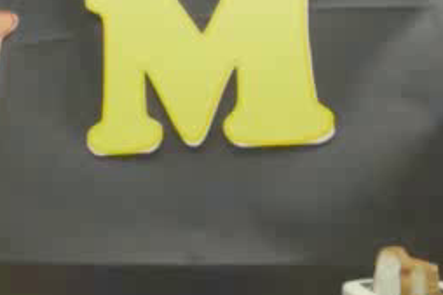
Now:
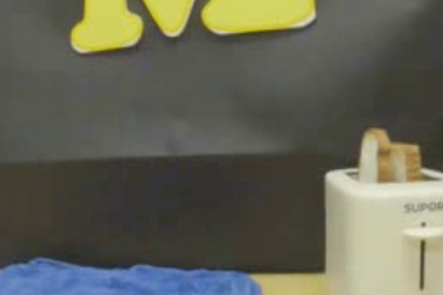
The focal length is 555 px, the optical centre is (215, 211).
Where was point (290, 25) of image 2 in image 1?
[310, 141]
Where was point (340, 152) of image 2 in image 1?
[355, 264]
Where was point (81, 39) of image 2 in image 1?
[97, 141]
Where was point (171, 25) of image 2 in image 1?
[192, 134]
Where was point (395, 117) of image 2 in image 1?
[405, 230]
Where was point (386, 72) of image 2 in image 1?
[398, 189]
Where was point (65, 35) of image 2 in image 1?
[81, 135]
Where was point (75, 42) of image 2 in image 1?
[92, 144]
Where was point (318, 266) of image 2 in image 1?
out of view
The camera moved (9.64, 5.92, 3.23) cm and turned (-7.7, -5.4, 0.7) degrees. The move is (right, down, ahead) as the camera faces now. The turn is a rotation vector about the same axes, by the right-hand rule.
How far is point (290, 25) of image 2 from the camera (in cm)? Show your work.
Same point in image 1: (310, 141)
Lens distortion: too large to triangulate
Depth ≈ 66.9 cm
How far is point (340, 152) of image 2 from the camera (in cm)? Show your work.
Same point in image 1: (355, 264)
Lens distortion: too large to triangulate
Depth ≈ 67.4 cm
